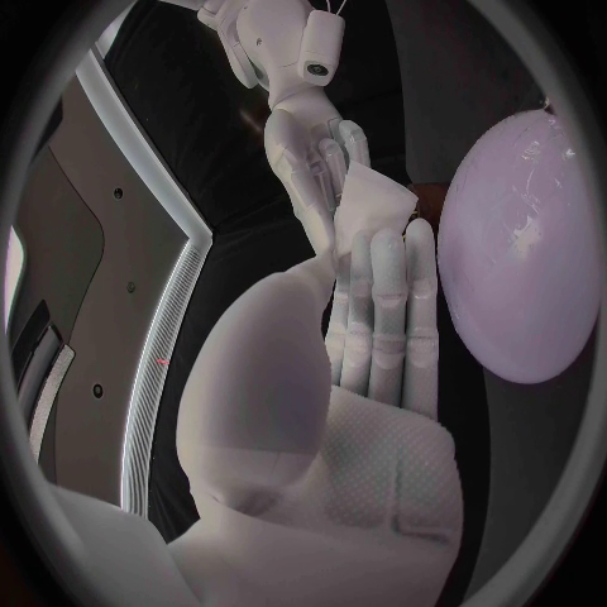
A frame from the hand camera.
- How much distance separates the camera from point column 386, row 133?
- 71.8 centimeters
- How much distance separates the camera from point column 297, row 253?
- 94.7 centimeters
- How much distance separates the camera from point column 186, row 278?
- 131.0 centimeters
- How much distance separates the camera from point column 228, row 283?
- 115.9 centimeters
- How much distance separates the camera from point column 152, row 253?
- 101.2 centimeters
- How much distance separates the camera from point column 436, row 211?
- 24.3 centimeters
